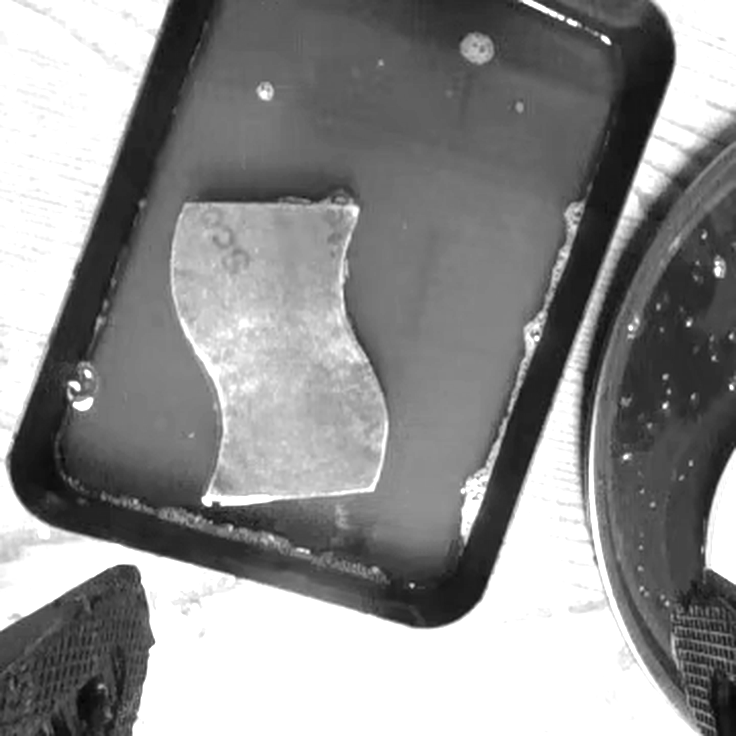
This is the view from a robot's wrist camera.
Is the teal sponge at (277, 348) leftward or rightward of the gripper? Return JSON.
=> {"estimate": "left"}
